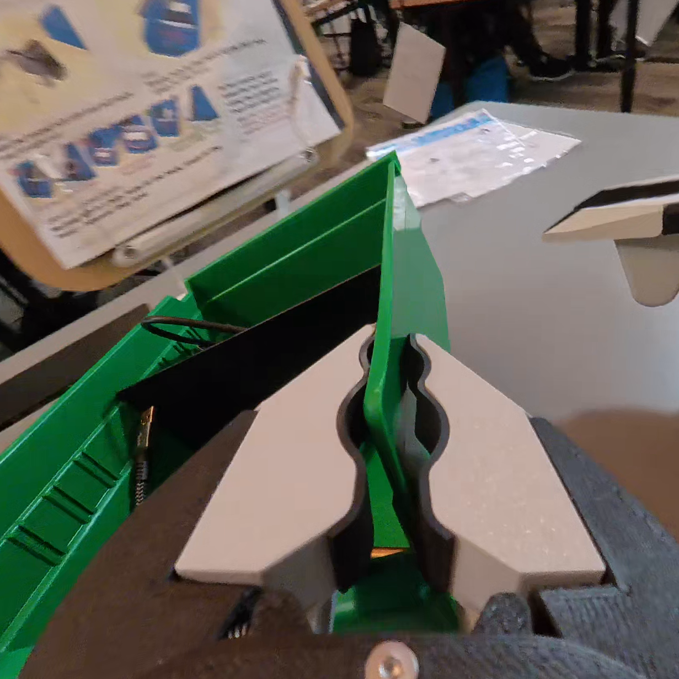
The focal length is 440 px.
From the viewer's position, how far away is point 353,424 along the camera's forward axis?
9.8cm

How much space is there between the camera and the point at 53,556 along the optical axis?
0.218 metres

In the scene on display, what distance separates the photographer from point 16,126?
15.96 inches

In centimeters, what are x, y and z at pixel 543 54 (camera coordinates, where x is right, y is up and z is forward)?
(132.3, 180.5, 279.9)

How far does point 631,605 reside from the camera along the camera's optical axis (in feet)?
0.174

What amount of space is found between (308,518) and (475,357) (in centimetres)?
32.8

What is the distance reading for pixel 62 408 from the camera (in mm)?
252

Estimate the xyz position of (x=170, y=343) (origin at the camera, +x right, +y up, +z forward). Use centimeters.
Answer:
(-11.3, -0.5, 32.9)

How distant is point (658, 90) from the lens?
2.264m

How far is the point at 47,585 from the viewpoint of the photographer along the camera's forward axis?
0.207m

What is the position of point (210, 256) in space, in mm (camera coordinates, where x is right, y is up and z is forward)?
(-189, 124, 729)

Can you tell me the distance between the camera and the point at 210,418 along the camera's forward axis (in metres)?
0.290

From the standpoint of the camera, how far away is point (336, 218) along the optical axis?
0.340m
